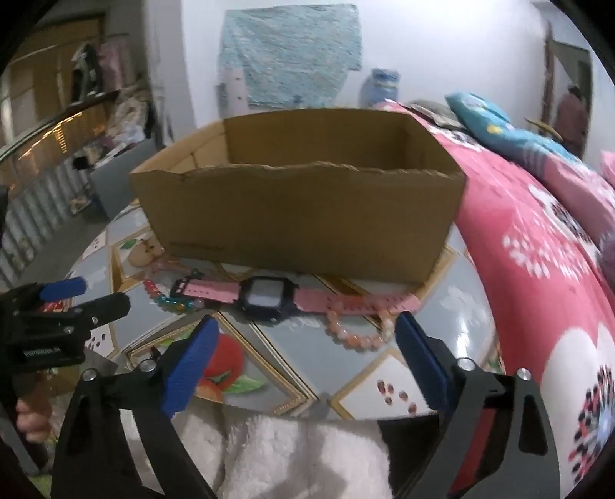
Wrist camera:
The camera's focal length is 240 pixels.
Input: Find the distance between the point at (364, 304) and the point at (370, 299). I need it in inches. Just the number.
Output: 0.3
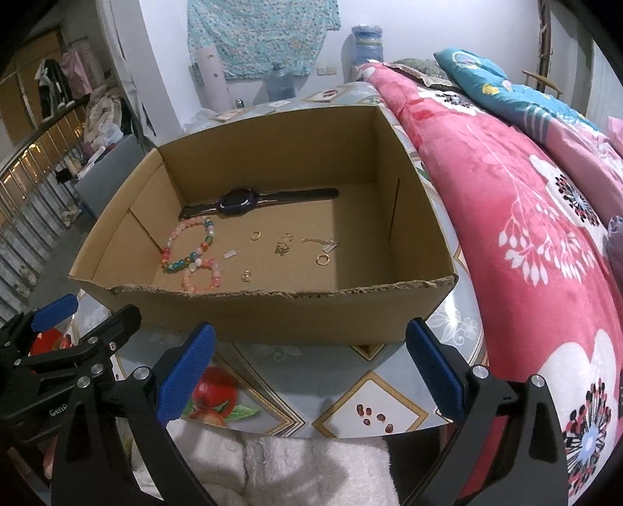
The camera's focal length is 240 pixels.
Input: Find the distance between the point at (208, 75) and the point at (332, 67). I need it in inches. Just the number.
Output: 43.3
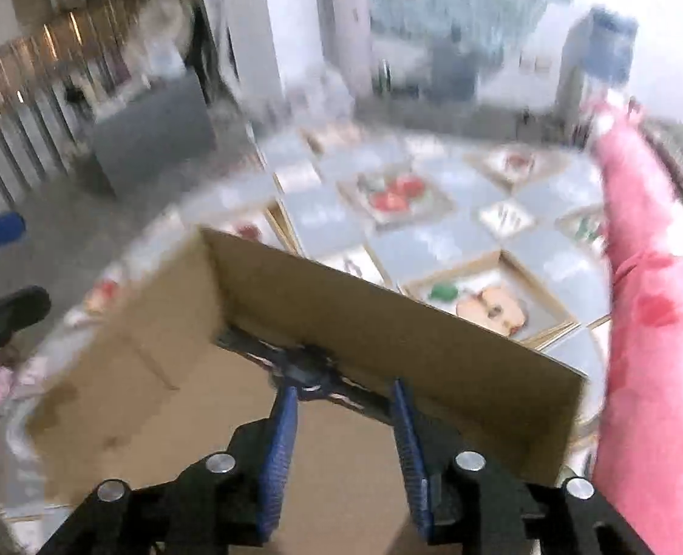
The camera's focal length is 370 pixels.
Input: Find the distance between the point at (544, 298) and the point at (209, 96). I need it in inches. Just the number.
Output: 81.5
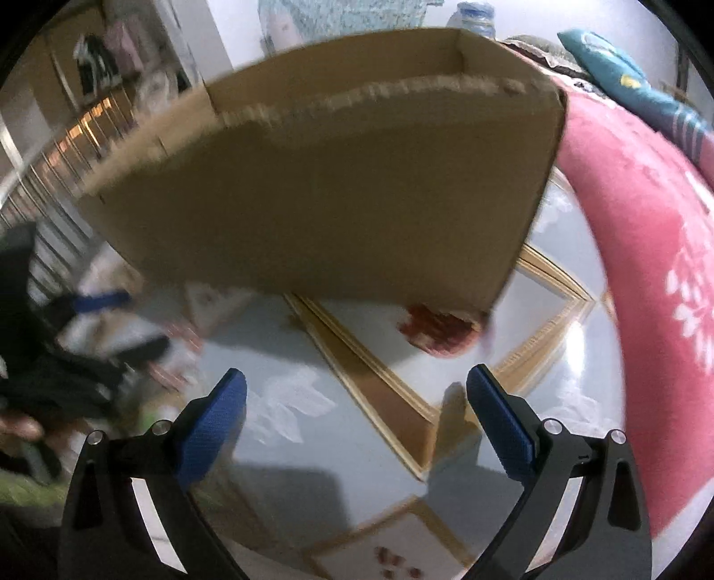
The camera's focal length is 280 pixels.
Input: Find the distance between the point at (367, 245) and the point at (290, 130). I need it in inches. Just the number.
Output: 2.1
